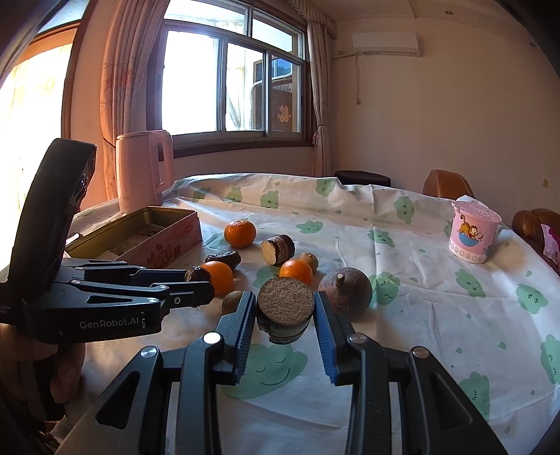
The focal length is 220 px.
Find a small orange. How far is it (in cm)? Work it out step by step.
Location: (296, 269)
Edges: (282, 265), (313, 275)
Apparent size = √((313 - 282)² + (275 - 265)²) = 33 px
True size ≈ 3.4 cm
Depth = focal length · true size / apparent size = 220 · 3.4 / 33 = 22.7 cm
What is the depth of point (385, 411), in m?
0.038
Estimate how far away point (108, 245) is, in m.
0.285
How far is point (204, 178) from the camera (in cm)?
53.3
